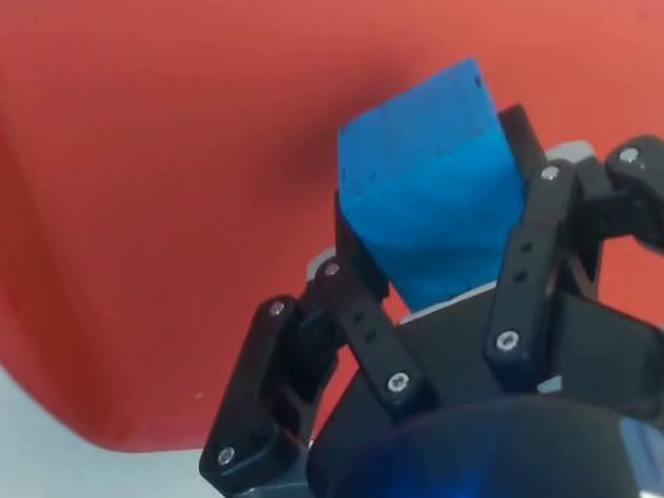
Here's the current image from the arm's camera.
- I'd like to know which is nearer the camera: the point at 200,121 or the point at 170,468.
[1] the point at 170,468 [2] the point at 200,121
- [2] the point at 200,121
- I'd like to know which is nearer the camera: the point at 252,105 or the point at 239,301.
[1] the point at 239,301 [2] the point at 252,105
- [2] the point at 252,105
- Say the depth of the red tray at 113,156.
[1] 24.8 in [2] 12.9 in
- [2] 12.9 in
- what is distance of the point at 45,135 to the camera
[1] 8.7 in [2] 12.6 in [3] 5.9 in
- [2] 12.6 in
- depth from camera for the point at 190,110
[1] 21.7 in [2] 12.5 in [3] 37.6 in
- [2] 12.5 in
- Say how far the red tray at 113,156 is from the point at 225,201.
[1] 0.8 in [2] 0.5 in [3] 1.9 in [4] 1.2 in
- [3] 1.9 in
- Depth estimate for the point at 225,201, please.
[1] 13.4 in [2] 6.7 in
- [1] 13.4 in
